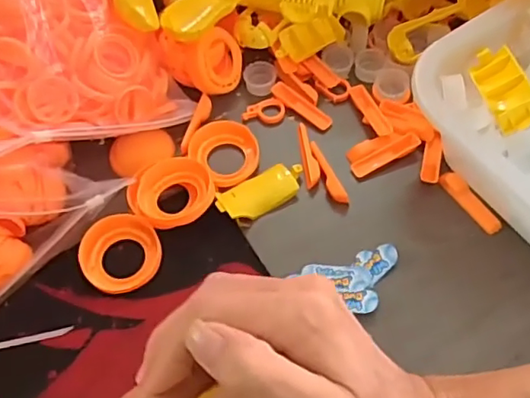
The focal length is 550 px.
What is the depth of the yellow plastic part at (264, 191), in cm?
44.2
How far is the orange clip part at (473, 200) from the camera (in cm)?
44.0
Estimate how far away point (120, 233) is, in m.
0.405
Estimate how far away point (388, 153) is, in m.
0.459
